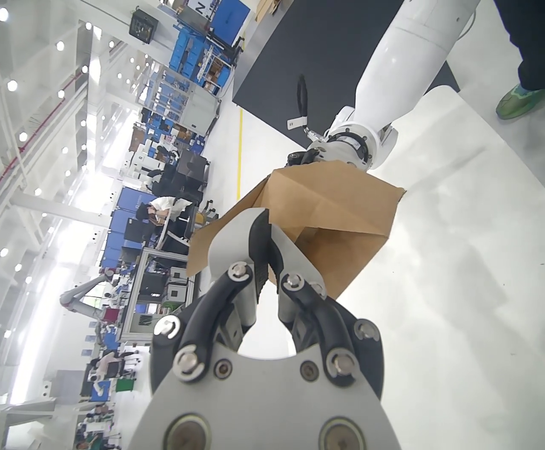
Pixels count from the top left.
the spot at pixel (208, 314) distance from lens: 7 centimetres.
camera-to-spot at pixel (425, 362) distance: 32 centimetres.
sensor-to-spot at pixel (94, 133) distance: 626 centimetres.
